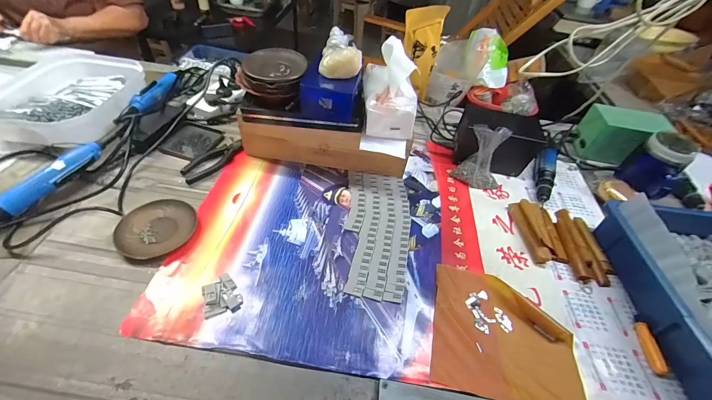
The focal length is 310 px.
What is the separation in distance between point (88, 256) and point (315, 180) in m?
0.380

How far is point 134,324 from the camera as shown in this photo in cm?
39.9

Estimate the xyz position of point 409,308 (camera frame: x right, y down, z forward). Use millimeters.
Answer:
(79, 160, 450)

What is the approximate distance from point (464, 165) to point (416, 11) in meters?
0.400

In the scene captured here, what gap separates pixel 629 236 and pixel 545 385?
300mm

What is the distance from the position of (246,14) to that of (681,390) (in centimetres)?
196.8

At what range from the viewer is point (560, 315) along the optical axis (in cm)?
46.8

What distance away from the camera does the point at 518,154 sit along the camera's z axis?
0.656 metres

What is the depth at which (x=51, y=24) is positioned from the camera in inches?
33.09

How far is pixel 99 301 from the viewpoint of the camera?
41.6 centimetres

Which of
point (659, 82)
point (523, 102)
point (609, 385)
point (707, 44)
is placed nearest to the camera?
point (609, 385)

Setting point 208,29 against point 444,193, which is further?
point 208,29

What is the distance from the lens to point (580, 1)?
1.533 metres

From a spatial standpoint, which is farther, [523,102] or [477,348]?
[523,102]

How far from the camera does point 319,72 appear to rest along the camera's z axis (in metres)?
0.524

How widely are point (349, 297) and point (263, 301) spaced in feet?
0.407

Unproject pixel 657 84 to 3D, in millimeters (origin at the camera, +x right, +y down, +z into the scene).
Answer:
(1052, -405, 1068)

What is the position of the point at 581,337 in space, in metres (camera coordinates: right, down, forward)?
(0.334, 0.203, 0.452)

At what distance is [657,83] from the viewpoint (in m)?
1.068

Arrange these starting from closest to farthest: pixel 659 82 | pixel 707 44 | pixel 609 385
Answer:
pixel 609 385, pixel 659 82, pixel 707 44

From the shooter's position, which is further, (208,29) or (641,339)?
(208,29)

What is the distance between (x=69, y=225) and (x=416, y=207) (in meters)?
0.591

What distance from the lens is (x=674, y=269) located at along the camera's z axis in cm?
46.8
